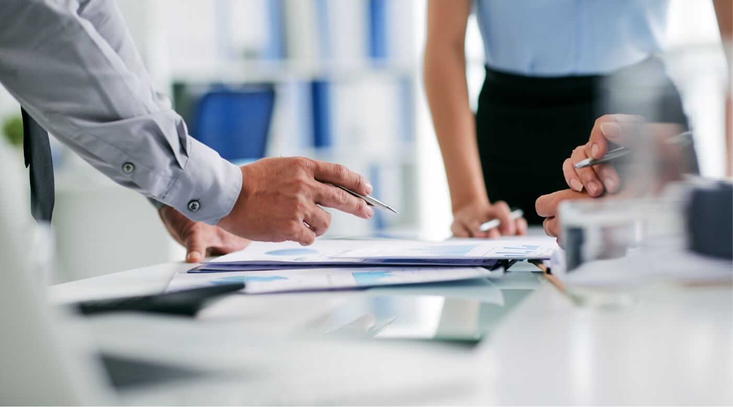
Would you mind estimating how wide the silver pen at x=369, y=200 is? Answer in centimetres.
0.9 centimetres
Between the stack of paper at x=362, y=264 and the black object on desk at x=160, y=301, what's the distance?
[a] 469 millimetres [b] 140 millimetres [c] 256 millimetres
[c]
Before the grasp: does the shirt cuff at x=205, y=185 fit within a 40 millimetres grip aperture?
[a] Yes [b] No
[b]
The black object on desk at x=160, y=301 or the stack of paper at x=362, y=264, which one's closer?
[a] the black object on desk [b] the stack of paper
[a]
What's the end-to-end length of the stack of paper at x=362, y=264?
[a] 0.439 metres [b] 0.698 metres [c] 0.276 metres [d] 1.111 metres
[a]
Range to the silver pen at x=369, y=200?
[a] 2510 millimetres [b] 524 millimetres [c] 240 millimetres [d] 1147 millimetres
[d]
